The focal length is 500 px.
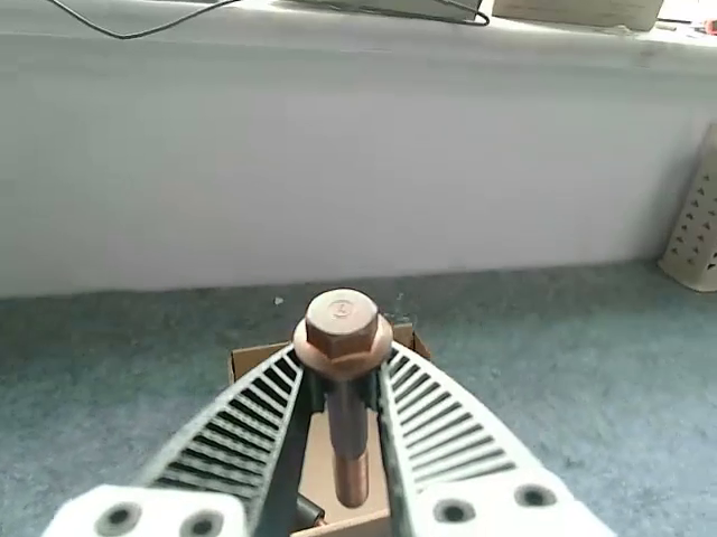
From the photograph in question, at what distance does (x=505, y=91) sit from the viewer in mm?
504

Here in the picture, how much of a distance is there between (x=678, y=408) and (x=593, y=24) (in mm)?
381

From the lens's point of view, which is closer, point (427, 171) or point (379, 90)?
point (379, 90)

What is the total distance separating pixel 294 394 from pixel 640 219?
64.9 centimetres

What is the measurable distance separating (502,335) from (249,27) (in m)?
0.361

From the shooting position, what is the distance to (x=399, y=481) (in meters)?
0.083

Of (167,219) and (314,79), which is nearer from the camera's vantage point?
(314,79)

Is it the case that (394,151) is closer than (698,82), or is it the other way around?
(394,151)

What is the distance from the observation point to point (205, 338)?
0.463 m

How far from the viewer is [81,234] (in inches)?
18.69

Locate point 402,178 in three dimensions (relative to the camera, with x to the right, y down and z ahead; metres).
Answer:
(0.047, -0.092, 0.526)

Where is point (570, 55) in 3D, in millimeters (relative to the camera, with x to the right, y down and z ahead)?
(205, -204, 489)

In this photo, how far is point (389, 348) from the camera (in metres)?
0.117

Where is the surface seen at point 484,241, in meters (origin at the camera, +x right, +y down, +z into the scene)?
(0.148, -0.030, 0.593)

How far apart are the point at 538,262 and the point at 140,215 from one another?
45.7cm

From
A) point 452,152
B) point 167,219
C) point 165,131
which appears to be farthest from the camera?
point 452,152

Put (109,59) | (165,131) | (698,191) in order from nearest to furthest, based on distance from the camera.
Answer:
(109,59) → (165,131) → (698,191)

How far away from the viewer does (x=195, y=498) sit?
0.071 m

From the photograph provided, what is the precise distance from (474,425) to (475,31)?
438 mm

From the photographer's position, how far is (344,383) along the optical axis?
115 mm

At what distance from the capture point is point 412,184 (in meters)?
0.532

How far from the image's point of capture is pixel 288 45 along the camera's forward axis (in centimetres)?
41.8

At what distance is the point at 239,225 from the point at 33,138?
18.6 centimetres
